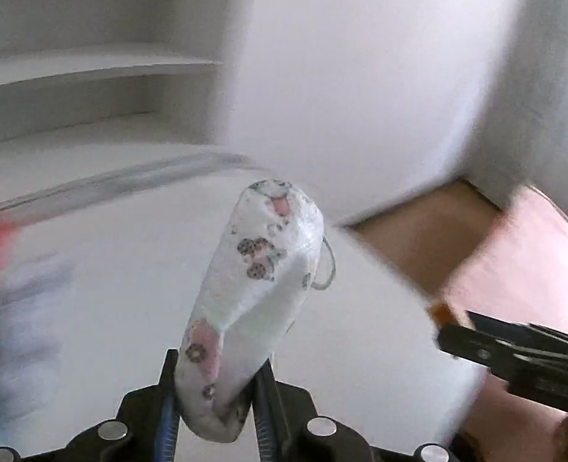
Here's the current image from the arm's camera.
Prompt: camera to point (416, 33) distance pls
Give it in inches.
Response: 42.4 inches.

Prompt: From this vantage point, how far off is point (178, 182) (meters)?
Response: 0.397 meters.

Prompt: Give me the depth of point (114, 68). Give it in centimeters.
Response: 32.8 centimeters.

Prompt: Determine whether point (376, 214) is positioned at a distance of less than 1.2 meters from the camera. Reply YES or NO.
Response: NO.

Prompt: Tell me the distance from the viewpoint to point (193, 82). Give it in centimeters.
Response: 44.9 centimeters.

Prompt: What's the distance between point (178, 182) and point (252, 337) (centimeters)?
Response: 33.1 centimeters.

